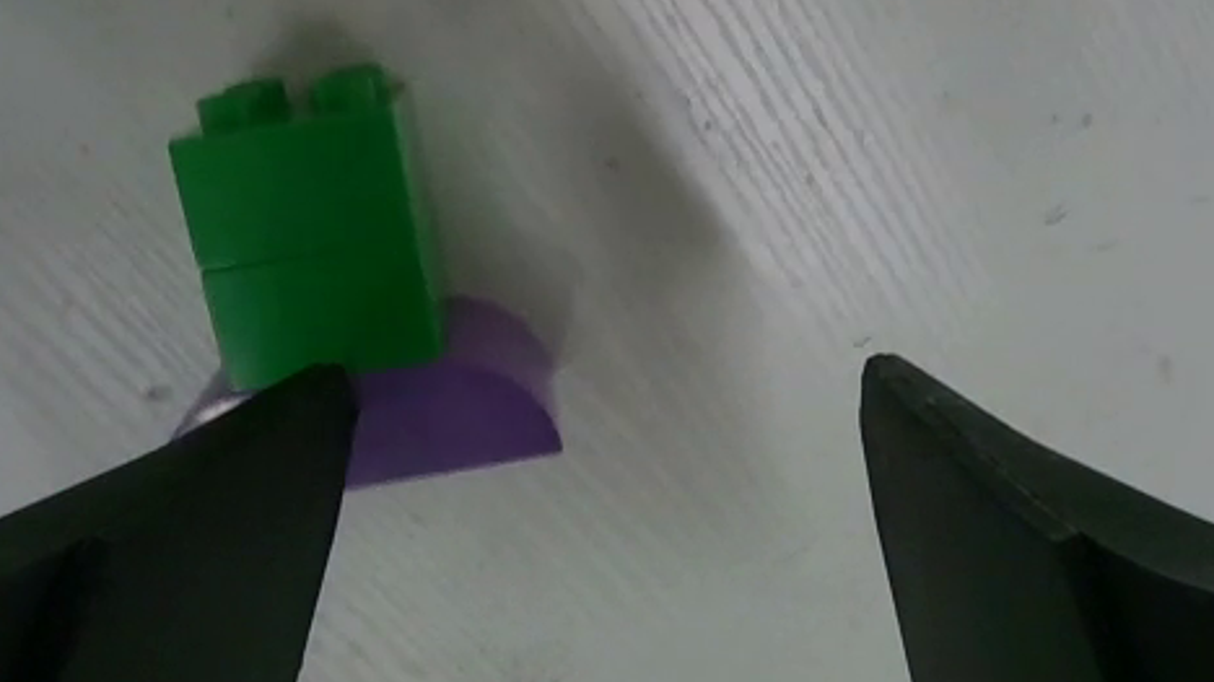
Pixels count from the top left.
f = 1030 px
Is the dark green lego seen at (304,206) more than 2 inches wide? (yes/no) no
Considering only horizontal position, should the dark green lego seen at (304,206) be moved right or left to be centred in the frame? right
